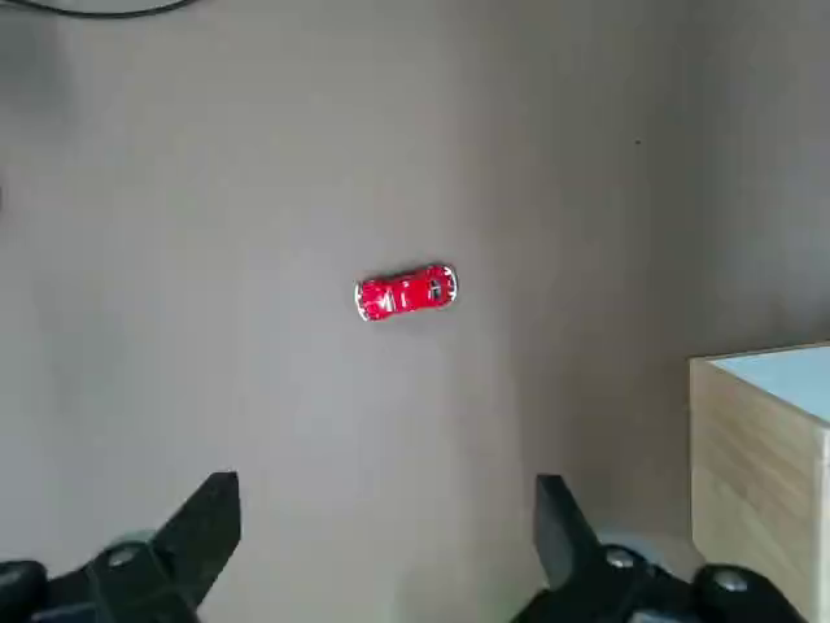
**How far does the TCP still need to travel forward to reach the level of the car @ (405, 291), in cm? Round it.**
It's 43 cm.

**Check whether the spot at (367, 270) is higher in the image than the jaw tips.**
Yes.

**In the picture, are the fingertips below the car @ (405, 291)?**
Yes.

